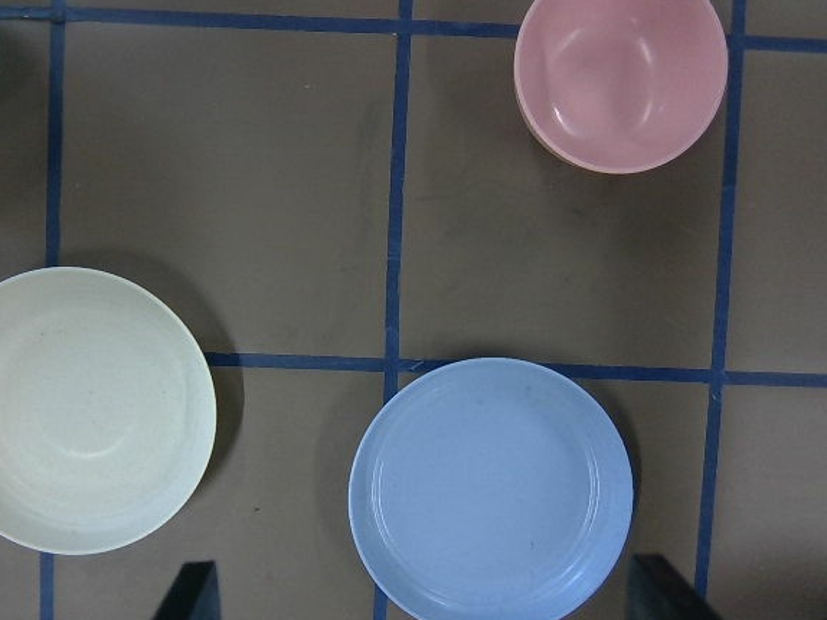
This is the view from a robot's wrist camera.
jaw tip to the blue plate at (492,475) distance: 13.6 inches
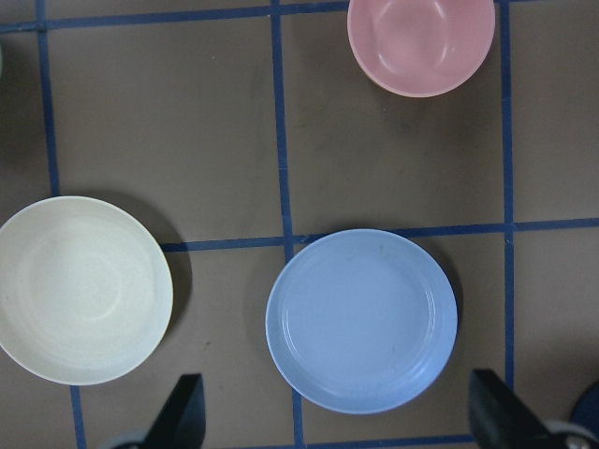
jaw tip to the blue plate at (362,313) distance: 12.8 inches
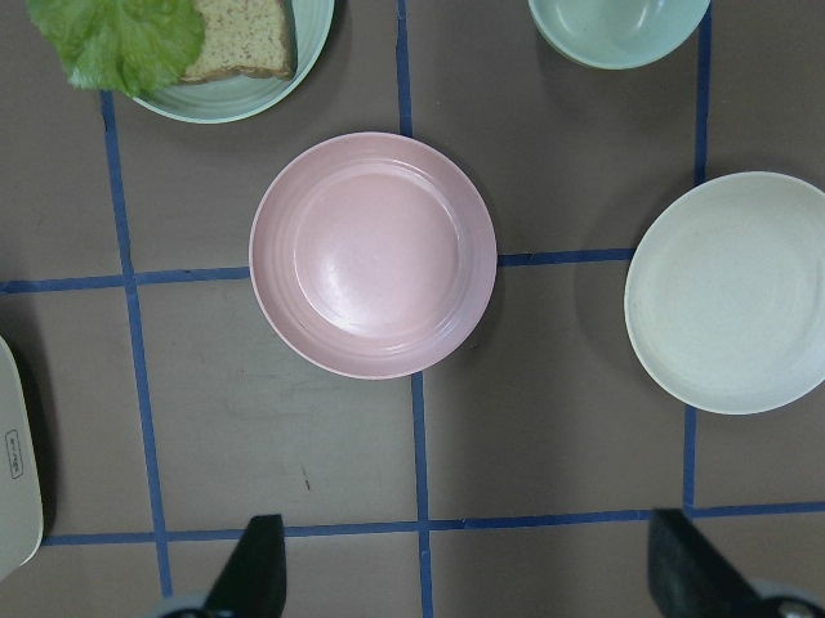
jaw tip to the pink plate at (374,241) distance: 14.5 inches
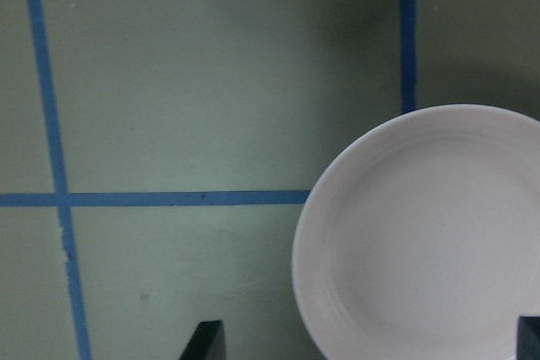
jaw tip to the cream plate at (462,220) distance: 6.8 inches
